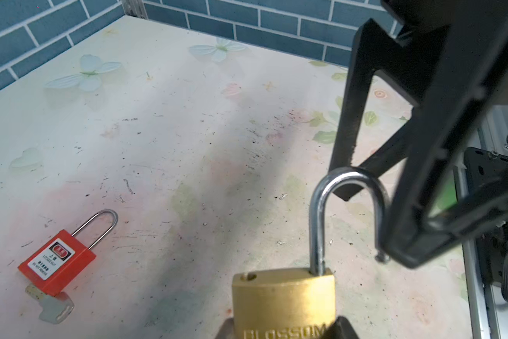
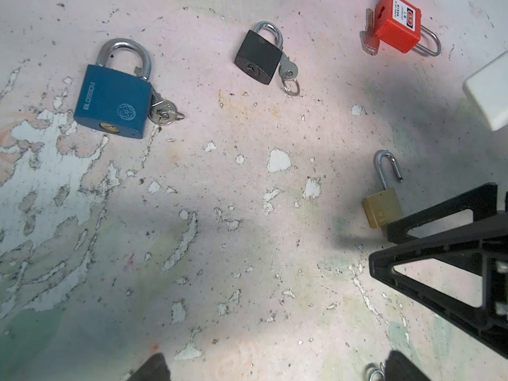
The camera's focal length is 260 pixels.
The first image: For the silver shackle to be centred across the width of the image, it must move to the left.
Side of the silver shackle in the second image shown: left.
